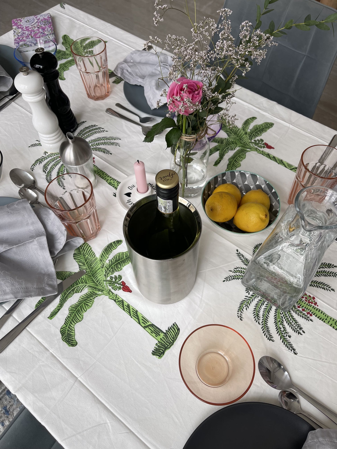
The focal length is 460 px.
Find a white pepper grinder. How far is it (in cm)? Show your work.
Pixel: (39, 109)
Edge pixels: (22, 67), (56, 151)
Apparent size = √((56 − 22)² + (151 − 67)²) = 91 px
Real size ≈ 18.0 cm
Depth = focal length × real size / apparent size = 460 × 18.0 / 91 = 91.0 cm
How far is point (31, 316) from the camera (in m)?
0.771
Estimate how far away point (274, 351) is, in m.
0.745
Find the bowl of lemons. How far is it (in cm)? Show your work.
Pixel: (241, 201)
Edge pixels: (202, 192), (278, 210)
Apparent size = √((278 − 202)² + (210 − 192)²) = 78 px
Real size ≈ 14.3 cm
Depth = focal length × real size / apparent size = 460 × 14.3 / 78 = 84.3 cm
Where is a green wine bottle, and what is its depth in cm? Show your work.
Pixel: (167, 221)
Edge pixels: (167, 257), (168, 169)
Apparent size = √((168 − 167)² + (257 − 169)²) = 88 px
Real size ≈ 14.0 cm
Depth = focal length × real size / apparent size = 460 × 14.0 / 88 = 73.2 cm
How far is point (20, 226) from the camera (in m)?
0.807
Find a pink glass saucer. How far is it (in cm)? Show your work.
Pixel: (216, 364)
Edge pixels: (201, 327), (233, 401)
Apparent size = √((233 − 201)² + (401 − 327)²) = 81 px
Real size ≈ 12.6 cm
Depth = focal length × real size / apparent size = 460 × 12.6 / 81 = 71.6 cm
